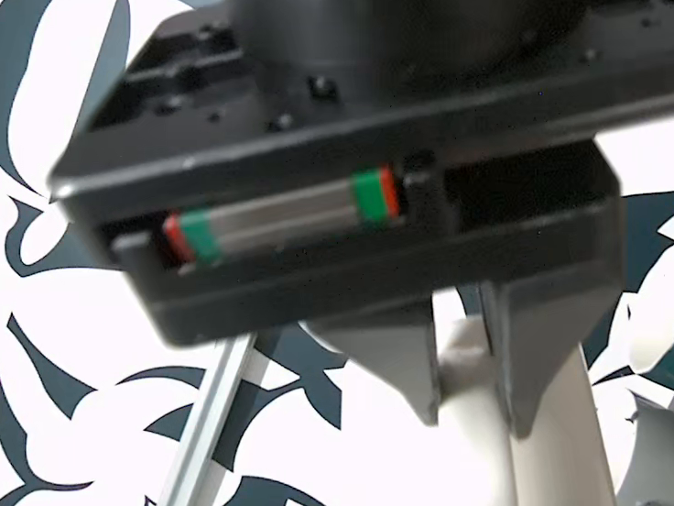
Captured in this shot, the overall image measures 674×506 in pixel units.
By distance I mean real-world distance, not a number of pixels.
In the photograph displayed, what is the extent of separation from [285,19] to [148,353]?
0.65 meters

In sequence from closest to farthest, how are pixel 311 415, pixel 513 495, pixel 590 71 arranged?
pixel 590 71
pixel 513 495
pixel 311 415

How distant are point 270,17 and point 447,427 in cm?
9.4

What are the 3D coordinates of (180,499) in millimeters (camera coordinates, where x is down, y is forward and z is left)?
(233, 697, 151)

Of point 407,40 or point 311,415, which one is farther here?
point 311,415

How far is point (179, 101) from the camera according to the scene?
9.2 centimetres

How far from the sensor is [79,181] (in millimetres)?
82

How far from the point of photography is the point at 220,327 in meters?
0.09

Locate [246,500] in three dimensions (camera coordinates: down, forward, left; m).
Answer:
(0.243, 0.706, 0.086)

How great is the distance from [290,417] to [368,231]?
61.6 cm

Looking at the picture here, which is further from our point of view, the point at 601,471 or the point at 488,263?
the point at 601,471

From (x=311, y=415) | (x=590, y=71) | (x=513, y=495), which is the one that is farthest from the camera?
(x=311, y=415)

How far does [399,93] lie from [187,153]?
0.089 feet

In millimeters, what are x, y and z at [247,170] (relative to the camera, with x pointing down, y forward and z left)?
(-10, 79, 10)

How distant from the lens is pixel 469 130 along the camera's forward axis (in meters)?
0.07

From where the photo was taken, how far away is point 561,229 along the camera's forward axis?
0.274 feet

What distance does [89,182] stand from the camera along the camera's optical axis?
0.267 feet

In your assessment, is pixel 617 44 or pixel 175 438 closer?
pixel 617 44

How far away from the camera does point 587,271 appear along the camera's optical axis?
0.09 meters

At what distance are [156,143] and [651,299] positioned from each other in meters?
0.40

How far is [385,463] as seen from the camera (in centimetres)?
14.9

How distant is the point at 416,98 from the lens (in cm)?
7.5

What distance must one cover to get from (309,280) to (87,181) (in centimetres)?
2.9
